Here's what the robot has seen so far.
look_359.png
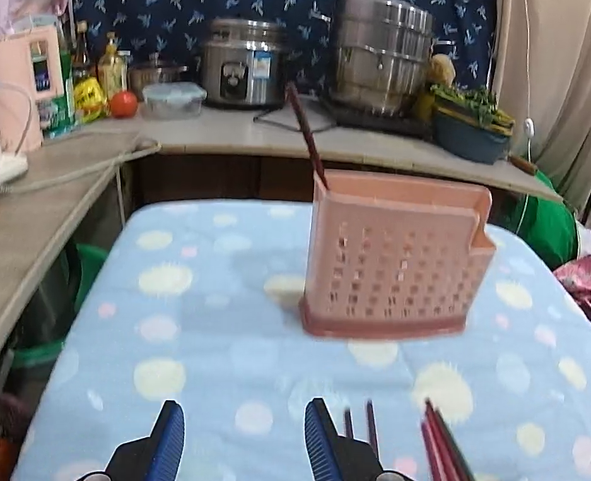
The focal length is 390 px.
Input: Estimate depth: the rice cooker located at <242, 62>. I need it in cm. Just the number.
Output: 92.5
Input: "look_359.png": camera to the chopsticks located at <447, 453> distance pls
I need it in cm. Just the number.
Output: 26.3
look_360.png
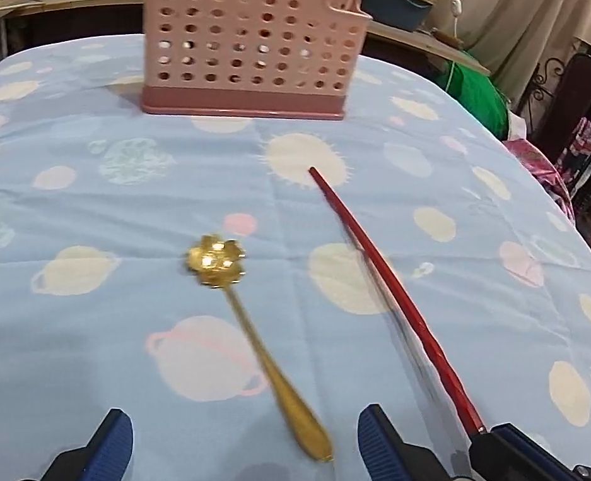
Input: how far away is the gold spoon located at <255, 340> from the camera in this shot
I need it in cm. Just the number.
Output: 16.4
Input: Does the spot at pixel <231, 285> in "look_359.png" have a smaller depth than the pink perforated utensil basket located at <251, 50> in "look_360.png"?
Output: No
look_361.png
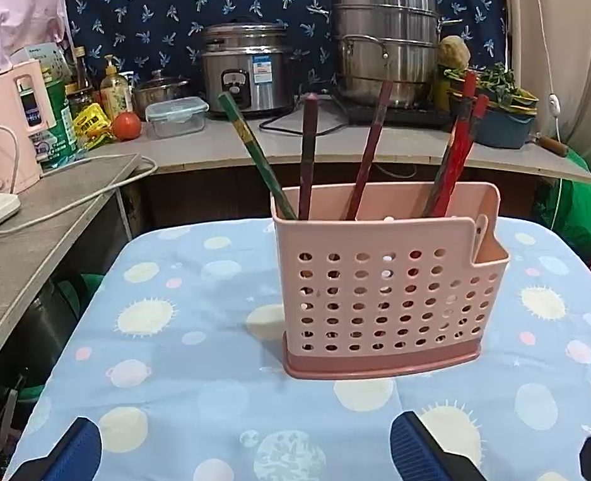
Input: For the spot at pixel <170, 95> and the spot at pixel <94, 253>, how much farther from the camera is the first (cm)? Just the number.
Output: 30.4
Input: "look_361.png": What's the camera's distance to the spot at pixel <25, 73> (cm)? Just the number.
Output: 54.7
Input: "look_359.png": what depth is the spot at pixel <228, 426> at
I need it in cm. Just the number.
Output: 26.8
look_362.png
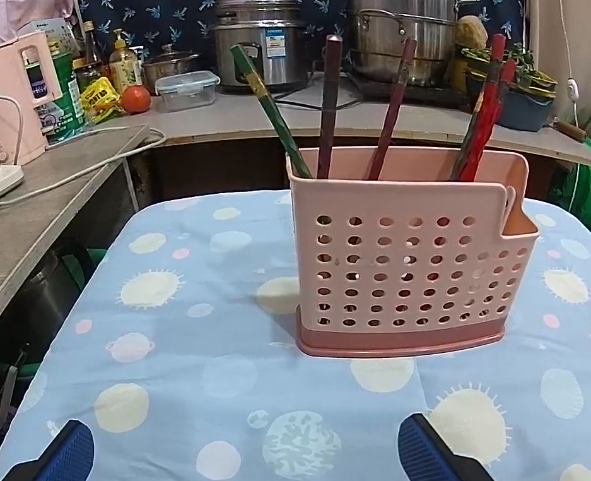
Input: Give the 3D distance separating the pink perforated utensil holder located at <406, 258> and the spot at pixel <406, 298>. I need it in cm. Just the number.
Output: 3.2
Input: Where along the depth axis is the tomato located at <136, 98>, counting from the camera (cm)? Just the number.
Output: 85.7
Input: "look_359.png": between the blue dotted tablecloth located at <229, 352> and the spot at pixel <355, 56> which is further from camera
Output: spot at pixel <355, 56>
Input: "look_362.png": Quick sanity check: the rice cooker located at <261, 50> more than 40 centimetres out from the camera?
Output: Yes
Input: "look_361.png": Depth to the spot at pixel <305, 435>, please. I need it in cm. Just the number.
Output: 26.0
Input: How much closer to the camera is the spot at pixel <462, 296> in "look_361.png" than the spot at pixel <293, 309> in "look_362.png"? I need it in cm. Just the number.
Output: 5.9
